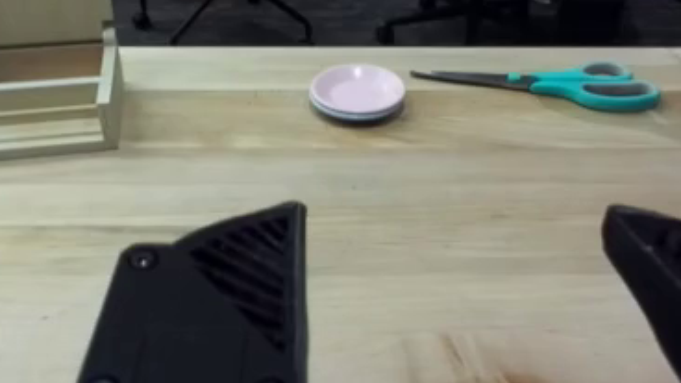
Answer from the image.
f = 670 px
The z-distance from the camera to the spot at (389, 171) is 50.2cm.
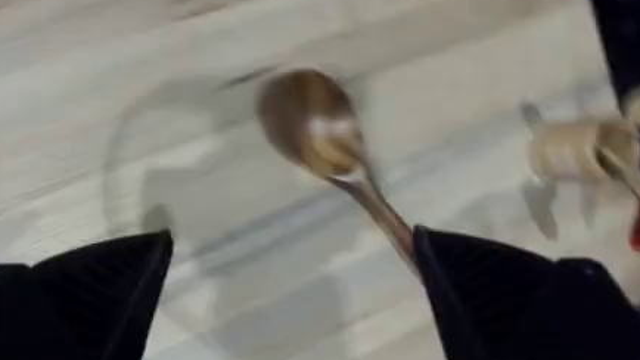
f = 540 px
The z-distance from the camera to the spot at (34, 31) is 38.2cm.
